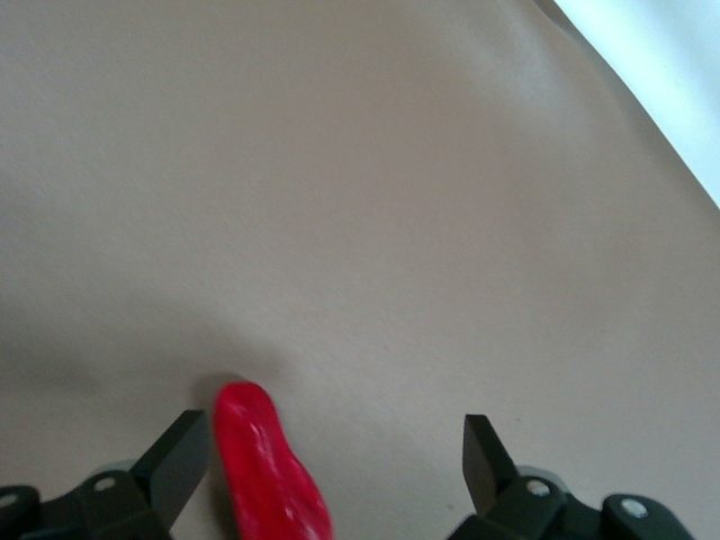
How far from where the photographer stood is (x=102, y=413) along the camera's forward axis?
0.603 ft

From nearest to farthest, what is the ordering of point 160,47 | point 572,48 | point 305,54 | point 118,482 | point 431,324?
point 118,482, point 160,47, point 305,54, point 431,324, point 572,48

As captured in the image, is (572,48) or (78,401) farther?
(572,48)

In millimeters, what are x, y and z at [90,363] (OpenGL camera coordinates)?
(-115, -38, -183)

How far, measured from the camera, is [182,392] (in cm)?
19.8

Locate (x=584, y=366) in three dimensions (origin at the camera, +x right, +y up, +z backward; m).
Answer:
(0.162, -0.067, -0.317)

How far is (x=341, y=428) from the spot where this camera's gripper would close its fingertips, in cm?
7.1

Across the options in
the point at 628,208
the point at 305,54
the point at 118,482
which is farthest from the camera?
the point at 628,208

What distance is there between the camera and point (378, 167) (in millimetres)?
249

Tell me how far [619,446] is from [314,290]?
274 millimetres

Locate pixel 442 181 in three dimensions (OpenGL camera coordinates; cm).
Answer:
(4.9, 5.7, -26.8)

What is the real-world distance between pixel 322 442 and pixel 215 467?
54 mm

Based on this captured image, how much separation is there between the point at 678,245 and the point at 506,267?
202 millimetres

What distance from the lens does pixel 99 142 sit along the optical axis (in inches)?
7.40

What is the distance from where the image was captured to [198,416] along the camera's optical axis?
145 mm

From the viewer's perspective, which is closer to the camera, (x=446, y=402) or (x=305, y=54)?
(x=305, y=54)

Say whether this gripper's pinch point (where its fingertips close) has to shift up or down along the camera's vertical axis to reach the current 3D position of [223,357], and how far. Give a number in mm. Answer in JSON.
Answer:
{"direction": "up", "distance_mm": 23}

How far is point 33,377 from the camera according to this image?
174 mm

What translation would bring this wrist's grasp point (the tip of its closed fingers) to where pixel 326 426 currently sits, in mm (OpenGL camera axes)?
(-9, -18, -64)

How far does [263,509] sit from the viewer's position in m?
0.180

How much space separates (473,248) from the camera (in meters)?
0.276

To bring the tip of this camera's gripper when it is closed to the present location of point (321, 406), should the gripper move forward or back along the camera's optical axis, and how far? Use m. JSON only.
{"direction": "forward", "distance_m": 0.063}

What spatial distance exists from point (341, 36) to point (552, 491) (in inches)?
9.34

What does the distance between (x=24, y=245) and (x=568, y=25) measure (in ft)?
1.212

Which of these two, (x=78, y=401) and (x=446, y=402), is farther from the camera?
(x=446, y=402)

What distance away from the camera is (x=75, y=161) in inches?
7.23

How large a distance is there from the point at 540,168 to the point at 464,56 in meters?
0.092
